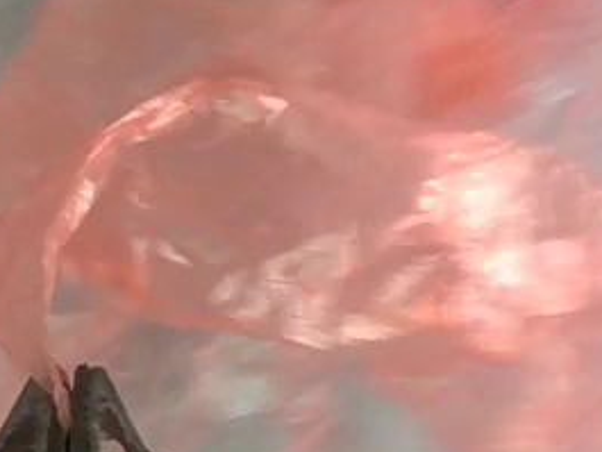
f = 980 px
The point at (23, 112) lies at roughly 10.0 inches from the camera.
In this image, the depth of the point at (48, 87) is roughly 10.2 inches.
Along the camera's viewing axis, the point at (64, 116) is 10.2 inches out.
As the crow flies, the point at (64, 116) to the point at (23, 112) is 0.4 inches.
In camera coordinates, the point at (123, 35) has a depth of 10.6 inches.
